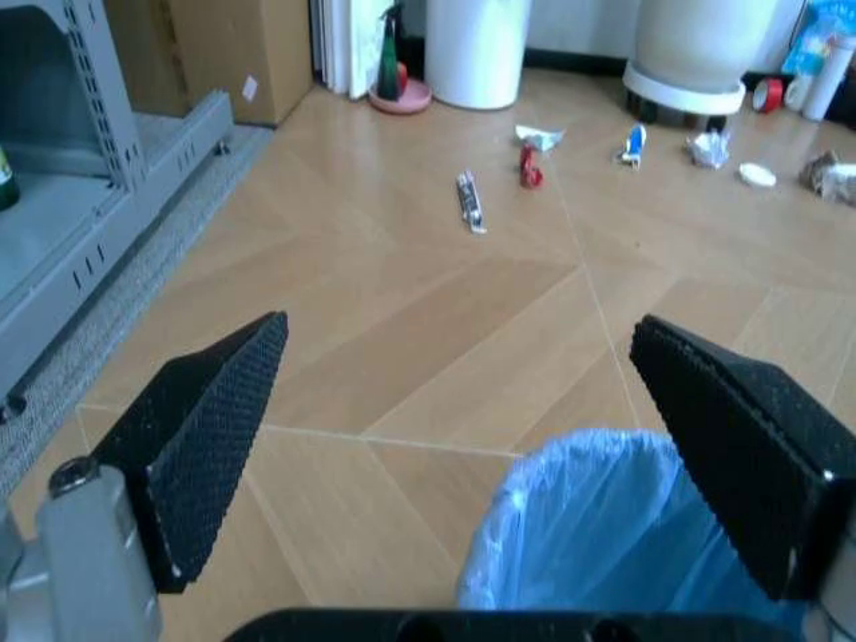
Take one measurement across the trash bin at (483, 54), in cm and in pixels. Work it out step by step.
Physical size: about 32.0 cm
Edges: (425, 54), (522, 54)
Size in pixels = 522 - 425 = 97 px
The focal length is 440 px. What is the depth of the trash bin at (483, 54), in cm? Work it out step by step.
Depth = focal length * physical size / size in pixels = 440 * 32.0 / 97 = 145.2 cm
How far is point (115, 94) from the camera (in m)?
0.728
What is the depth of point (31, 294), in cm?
56.9
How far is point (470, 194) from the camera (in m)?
1.020
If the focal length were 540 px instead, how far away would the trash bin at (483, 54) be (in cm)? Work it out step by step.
Depth = focal length * physical size / size in pixels = 540 * 32.0 / 97 = 178.1 cm
